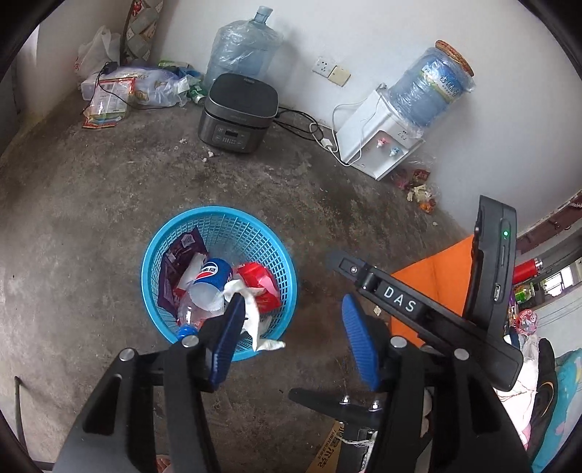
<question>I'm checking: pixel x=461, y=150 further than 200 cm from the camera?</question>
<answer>no</answer>
